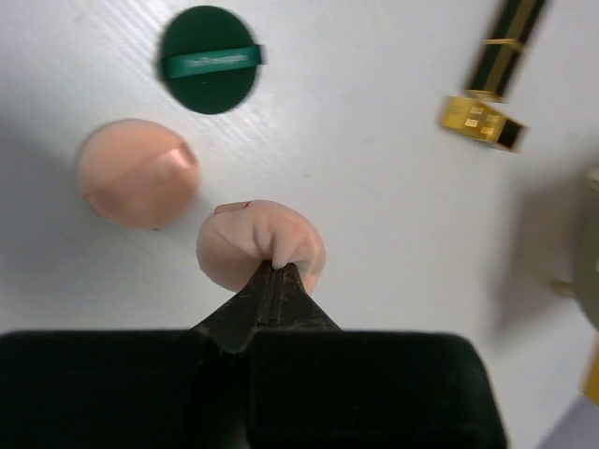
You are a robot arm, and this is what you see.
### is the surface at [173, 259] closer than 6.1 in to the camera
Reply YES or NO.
NO

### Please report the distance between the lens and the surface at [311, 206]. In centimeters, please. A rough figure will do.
~26 cm

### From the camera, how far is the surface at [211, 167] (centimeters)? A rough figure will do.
~22 cm

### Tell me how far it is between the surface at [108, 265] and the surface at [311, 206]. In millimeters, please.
~133 mm

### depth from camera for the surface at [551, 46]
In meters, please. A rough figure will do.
~0.31 m

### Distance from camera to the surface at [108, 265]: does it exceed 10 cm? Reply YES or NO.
YES

